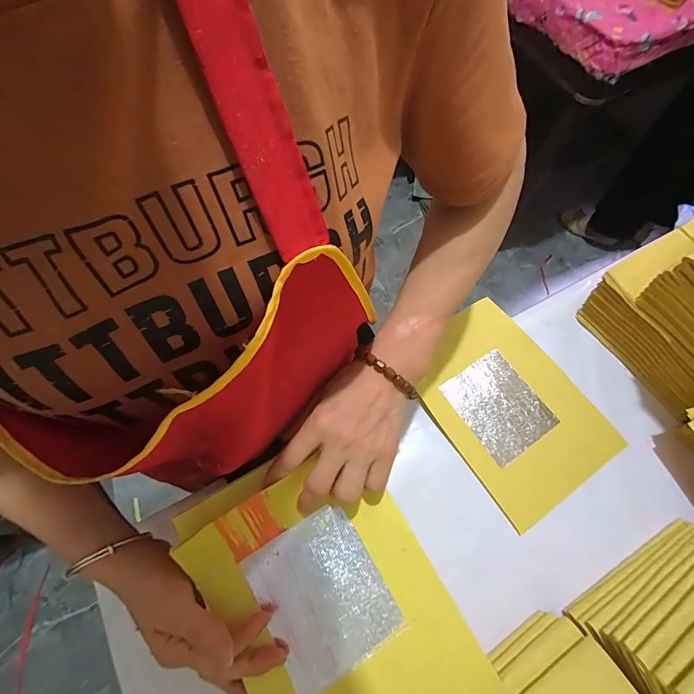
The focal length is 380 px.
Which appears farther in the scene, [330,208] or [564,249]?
[564,249]

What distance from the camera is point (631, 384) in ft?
1.501

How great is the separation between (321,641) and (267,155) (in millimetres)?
322

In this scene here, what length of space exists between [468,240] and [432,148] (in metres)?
0.088

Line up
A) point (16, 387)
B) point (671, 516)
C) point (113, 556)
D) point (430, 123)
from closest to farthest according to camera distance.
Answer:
point (16, 387), point (430, 123), point (113, 556), point (671, 516)

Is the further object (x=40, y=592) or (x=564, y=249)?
(x=564, y=249)

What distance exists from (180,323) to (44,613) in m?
1.456

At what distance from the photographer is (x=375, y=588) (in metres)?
0.298

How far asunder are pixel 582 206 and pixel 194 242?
78.84 inches

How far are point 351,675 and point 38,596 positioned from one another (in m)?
1.333

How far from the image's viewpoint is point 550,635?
344 millimetres

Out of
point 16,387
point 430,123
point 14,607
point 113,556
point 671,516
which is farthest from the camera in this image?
point 14,607

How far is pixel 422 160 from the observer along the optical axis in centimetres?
25.7

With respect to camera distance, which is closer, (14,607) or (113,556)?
(113,556)

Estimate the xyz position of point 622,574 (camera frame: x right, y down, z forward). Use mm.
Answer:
(266, 220, 369)

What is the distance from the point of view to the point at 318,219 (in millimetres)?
174

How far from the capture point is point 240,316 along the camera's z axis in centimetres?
18.5

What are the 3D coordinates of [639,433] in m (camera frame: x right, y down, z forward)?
(0.336, 0.099, 0.441)

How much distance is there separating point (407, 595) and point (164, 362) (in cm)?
25.7

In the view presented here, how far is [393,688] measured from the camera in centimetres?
28.0

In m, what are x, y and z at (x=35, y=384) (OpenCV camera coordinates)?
(-0.131, 0.016, 0.160)

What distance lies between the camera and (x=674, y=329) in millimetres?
393

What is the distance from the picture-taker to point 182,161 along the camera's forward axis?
5.62 inches
